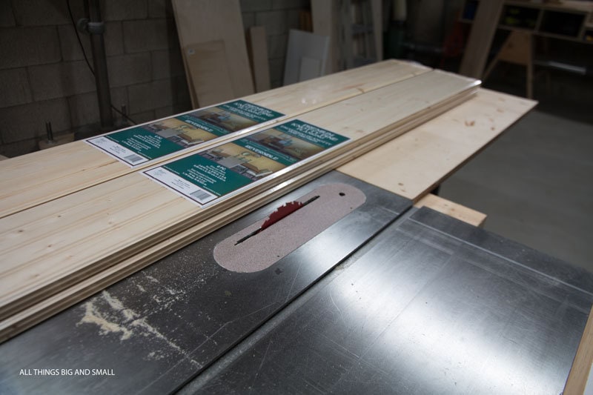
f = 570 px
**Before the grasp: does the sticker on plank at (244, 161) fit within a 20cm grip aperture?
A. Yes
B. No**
A.

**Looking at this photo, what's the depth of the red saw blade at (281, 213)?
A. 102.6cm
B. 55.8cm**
A.

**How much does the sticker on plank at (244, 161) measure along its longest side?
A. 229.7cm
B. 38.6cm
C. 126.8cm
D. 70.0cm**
B.

